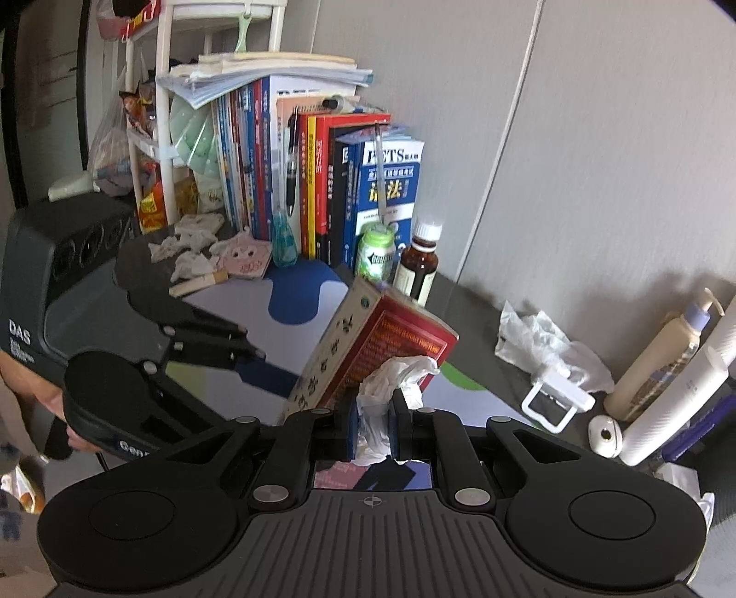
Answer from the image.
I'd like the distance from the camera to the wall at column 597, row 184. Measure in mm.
306
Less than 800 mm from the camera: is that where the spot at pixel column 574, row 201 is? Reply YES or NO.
YES
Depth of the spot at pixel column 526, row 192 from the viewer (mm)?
372
